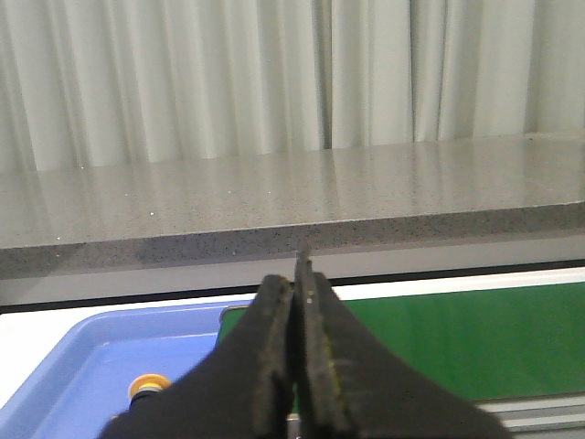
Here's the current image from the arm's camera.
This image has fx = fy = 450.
On the wrist camera, does the arm need to shift up or down to be pointed dead at the blue plastic tray located at 82,365? Answer: down
On the wrist camera, does the arm need to shift up or down to be pointed dead at the button located at 149,386? Answer: down
State whether the blue plastic tray located at 82,365 appears left or right of the gripper. Answer: left
how far till the fingertips are even with the blue plastic tray located at 82,365
Give it in cm. Answer: 29.1
